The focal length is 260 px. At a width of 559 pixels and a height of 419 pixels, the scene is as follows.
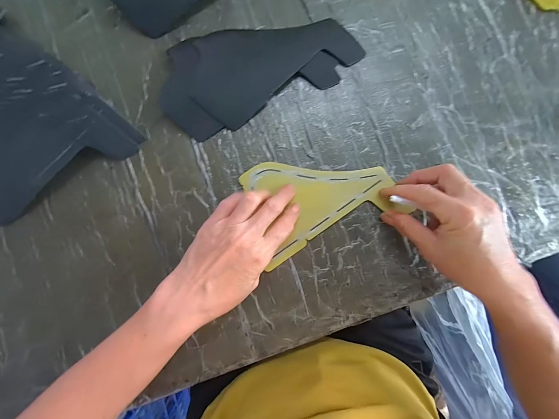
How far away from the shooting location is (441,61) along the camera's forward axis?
292 millimetres

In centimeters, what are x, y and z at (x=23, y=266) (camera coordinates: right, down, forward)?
(-29.2, 6.6, 29.3)

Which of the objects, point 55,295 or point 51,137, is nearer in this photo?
point 51,137

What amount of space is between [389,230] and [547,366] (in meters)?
0.166

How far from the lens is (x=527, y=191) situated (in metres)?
0.279

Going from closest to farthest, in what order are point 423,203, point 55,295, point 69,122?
point 423,203 < point 69,122 < point 55,295

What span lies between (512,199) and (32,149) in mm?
521

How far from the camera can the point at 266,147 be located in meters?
0.296

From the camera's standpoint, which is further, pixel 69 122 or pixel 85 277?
pixel 85 277

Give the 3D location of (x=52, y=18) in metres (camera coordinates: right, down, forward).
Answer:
(-0.267, -0.224, 0.302)

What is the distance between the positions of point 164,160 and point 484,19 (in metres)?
0.397

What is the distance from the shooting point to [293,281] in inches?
11.27

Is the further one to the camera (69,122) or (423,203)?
(69,122)

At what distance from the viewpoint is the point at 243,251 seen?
225mm

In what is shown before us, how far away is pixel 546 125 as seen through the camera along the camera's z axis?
0.284m

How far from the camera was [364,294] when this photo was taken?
282 millimetres

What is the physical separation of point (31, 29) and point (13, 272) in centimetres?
28.1

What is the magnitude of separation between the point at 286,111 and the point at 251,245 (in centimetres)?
16.5

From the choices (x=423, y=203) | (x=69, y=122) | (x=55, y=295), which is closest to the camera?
(x=423, y=203)

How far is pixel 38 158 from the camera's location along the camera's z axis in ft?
0.920

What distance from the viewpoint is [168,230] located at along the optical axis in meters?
0.292

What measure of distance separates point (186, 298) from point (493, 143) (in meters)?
0.356

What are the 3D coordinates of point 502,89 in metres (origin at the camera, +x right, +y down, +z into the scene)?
(0.250, -0.135, 0.287)
